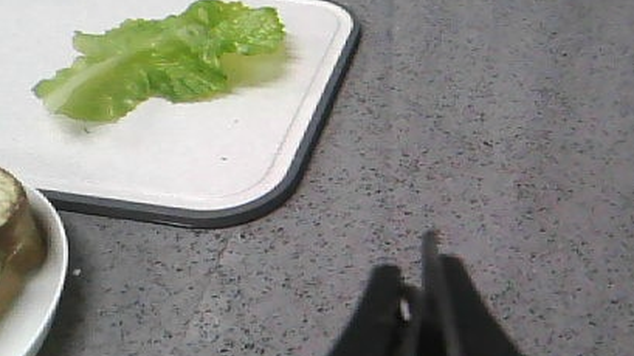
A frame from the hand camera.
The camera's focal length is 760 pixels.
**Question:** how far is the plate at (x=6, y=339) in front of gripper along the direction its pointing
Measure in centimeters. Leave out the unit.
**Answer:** 16.3

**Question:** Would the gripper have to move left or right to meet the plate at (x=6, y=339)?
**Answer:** left

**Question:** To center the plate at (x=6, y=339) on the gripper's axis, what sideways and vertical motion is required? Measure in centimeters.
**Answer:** 16.7 left, 12.7 down

